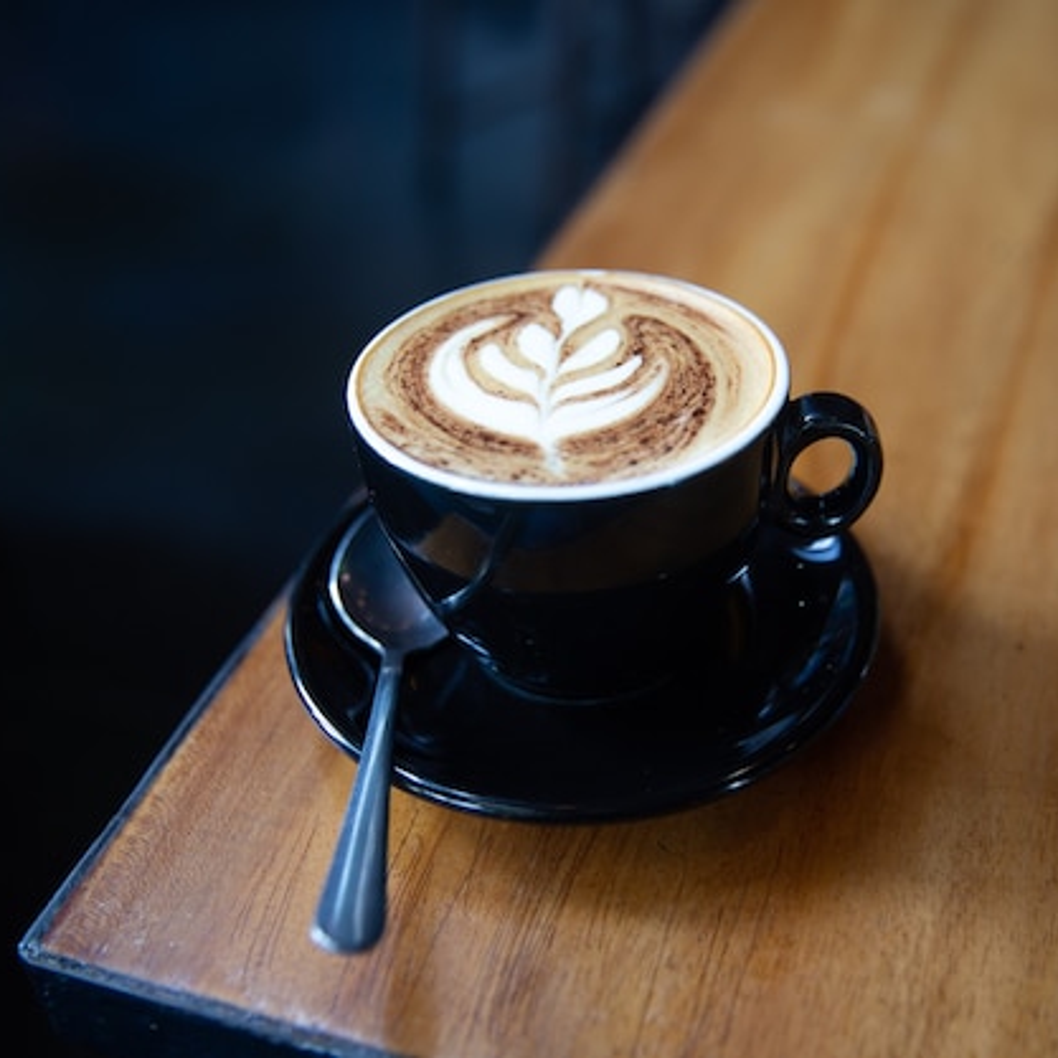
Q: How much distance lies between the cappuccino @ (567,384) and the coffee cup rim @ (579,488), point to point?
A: 4.9 cm
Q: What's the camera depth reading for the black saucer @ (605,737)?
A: 38.9 cm
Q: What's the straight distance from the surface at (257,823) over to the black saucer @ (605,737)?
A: 8.3 cm
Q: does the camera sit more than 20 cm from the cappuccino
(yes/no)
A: yes
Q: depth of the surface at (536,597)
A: 37.5 cm
